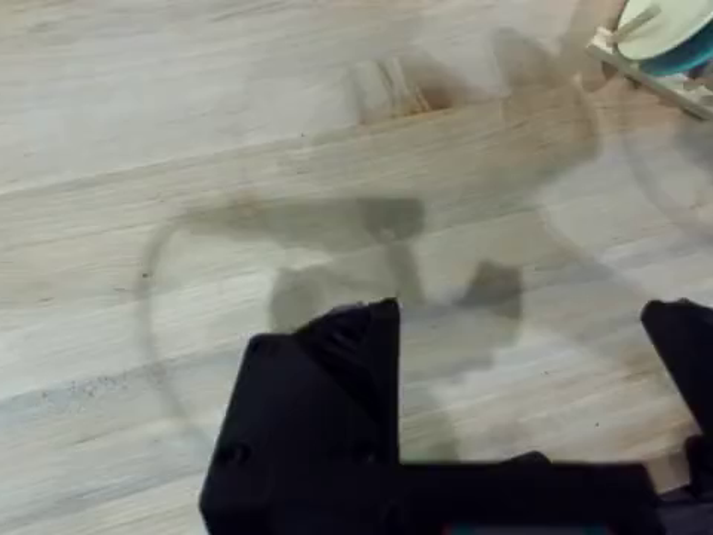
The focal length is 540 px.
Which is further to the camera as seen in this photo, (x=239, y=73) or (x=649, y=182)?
(x=649, y=182)

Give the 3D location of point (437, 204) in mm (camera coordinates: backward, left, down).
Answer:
(-423, -64, -50)

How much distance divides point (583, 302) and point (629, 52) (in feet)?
0.65

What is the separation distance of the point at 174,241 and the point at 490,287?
24.4cm

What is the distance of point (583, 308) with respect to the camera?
438 mm

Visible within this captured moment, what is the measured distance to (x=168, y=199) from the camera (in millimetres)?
404

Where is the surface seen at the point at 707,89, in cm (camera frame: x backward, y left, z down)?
(-42.3, -28.8, -14.6)

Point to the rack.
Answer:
(672, 78)

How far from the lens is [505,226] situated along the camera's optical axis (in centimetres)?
42.8

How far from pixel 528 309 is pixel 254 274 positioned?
21.9 cm

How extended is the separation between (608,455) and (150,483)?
36.9 cm

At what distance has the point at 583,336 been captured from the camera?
43.9cm

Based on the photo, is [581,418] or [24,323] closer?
[24,323]

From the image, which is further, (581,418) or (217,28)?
(581,418)

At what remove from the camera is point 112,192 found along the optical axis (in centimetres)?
40.0

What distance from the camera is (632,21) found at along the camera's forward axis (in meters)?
0.40

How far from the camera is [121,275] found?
0.40 m

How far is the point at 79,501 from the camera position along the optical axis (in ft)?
1.34
